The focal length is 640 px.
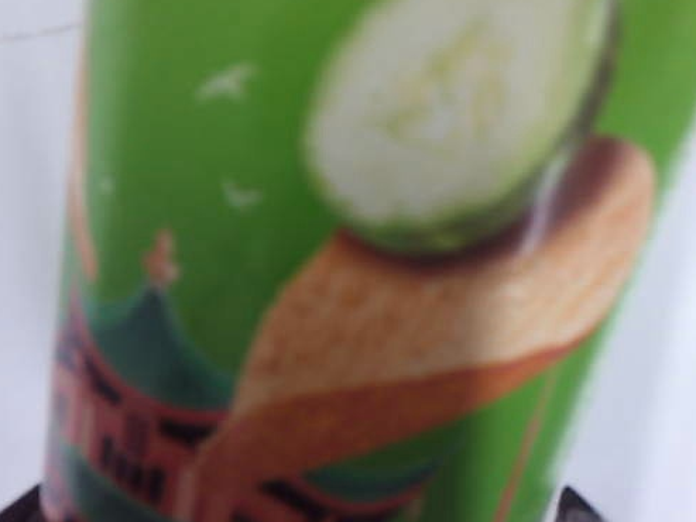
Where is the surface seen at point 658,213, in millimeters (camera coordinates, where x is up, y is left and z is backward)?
(9, -62, -126)

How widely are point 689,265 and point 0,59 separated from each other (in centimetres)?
13.6

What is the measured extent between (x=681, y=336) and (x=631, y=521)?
4.9 cm

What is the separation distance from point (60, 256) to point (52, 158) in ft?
0.06

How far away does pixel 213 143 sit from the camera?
4.26 inches

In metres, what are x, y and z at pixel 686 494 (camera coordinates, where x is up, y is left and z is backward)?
(-0.055, -0.080, -0.151)

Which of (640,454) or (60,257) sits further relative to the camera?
(640,454)

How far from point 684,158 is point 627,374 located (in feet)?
0.16

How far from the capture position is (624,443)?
0.475 ft

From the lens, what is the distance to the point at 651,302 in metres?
0.13

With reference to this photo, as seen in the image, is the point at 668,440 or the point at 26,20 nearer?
the point at 26,20

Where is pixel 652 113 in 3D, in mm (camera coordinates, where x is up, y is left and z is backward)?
(28, -58, -120)

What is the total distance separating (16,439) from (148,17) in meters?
0.09

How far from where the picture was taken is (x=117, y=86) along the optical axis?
110 millimetres

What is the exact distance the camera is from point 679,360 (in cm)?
13.8

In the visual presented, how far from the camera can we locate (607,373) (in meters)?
0.14

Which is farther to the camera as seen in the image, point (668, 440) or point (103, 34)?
point (668, 440)

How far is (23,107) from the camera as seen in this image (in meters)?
0.12

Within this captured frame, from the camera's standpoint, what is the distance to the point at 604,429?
0.14 m

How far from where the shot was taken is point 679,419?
5.64 inches

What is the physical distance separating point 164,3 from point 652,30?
8.6 centimetres
